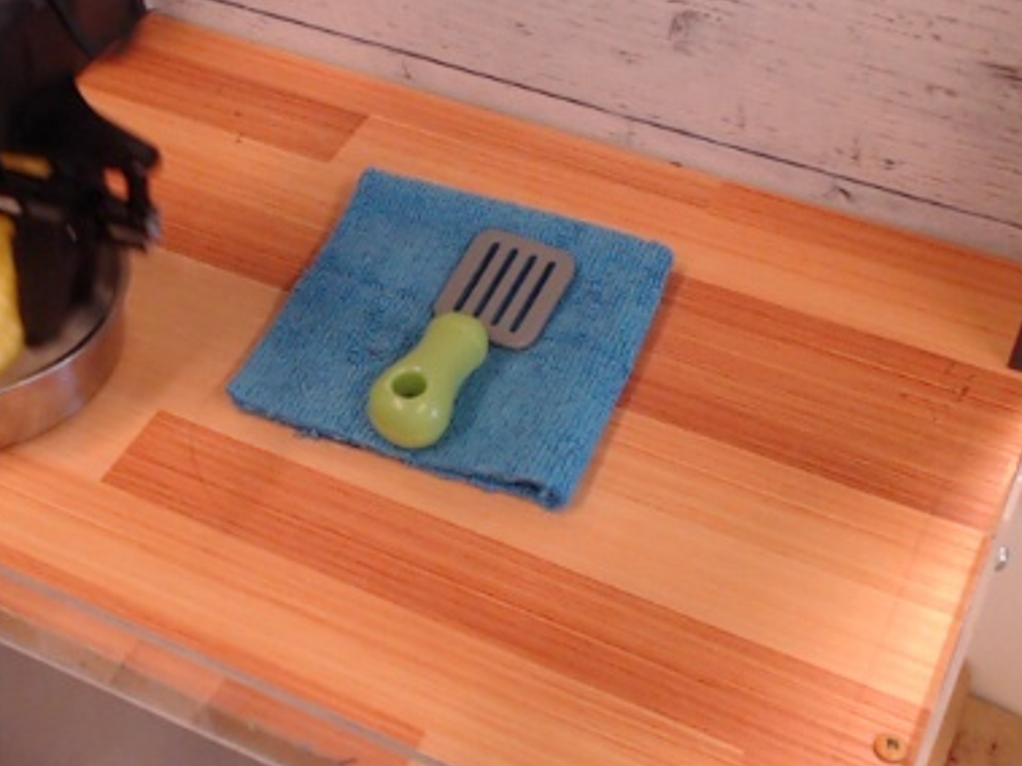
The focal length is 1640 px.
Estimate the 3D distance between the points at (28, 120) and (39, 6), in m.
0.030
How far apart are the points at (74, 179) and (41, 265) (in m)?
0.025
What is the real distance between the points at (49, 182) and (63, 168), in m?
0.006
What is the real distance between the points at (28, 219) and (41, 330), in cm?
3.8
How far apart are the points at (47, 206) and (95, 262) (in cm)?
3.8
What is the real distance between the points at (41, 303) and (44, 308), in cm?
0.2
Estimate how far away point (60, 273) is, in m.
0.438
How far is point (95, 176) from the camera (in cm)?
43.8
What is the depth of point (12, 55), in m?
0.413
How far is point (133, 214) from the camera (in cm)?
43.4
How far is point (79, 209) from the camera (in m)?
0.433
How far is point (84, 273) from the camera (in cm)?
46.8
